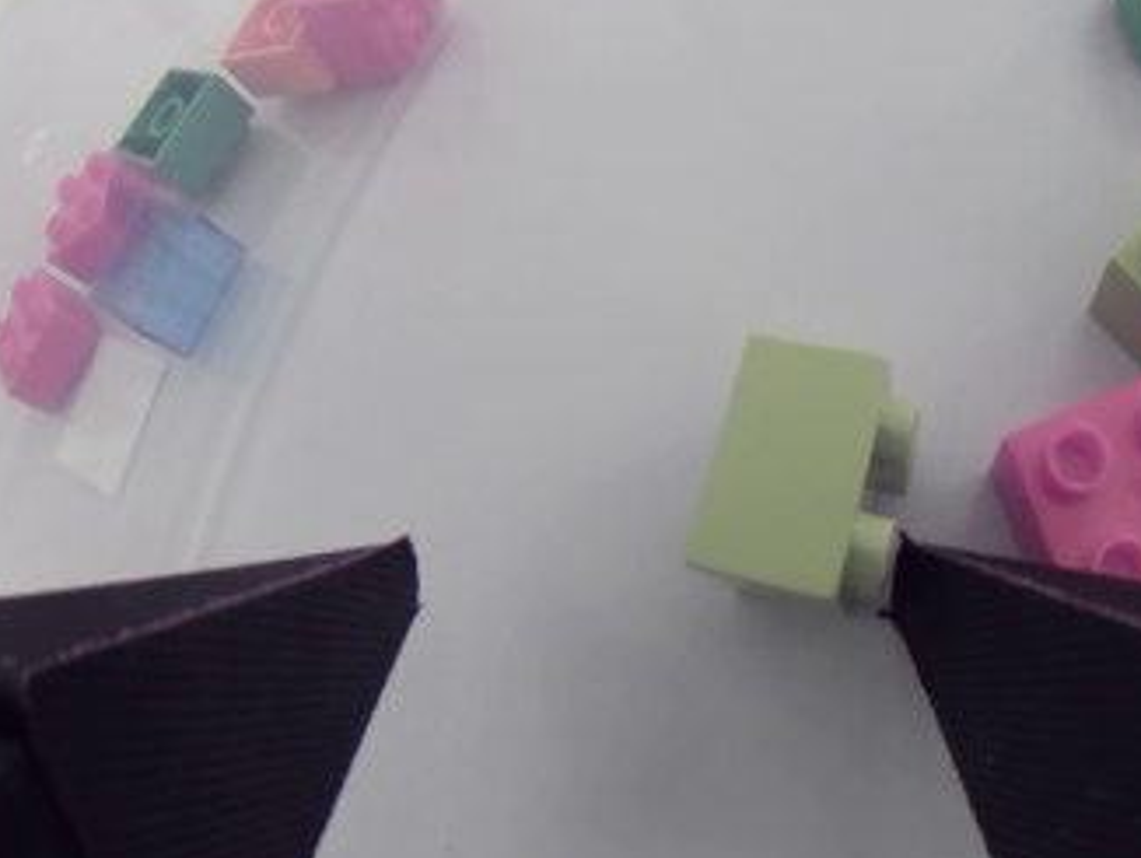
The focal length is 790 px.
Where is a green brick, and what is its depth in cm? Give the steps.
Position in the image: (813, 439)
Endpoints: (780, 591), (834, 349)
Size in the image = √((834 − 780)² + (591 − 349)²) = 248 px
True size ≈ 3.0 cm
Distance = focal length × true size ÷ size in the image = 790 × 3.0 ÷ 248 = 9.6 cm
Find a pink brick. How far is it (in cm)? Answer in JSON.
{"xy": [43, 334], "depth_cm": 17.7}
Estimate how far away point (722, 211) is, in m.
0.15
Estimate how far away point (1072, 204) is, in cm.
12.7
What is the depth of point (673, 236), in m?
0.15
